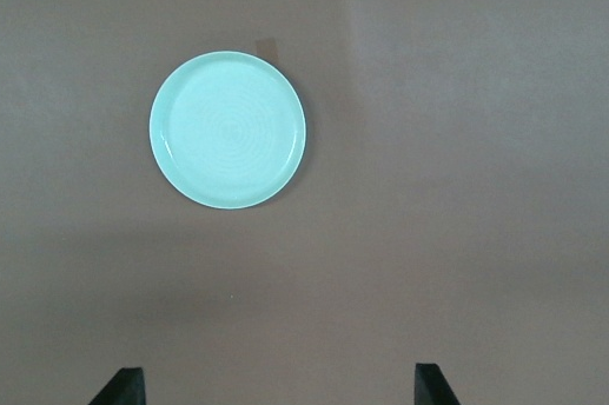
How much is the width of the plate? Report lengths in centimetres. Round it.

Somewhere near 19 centimeters.

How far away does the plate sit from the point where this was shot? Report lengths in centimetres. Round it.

Close to 55 centimeters.

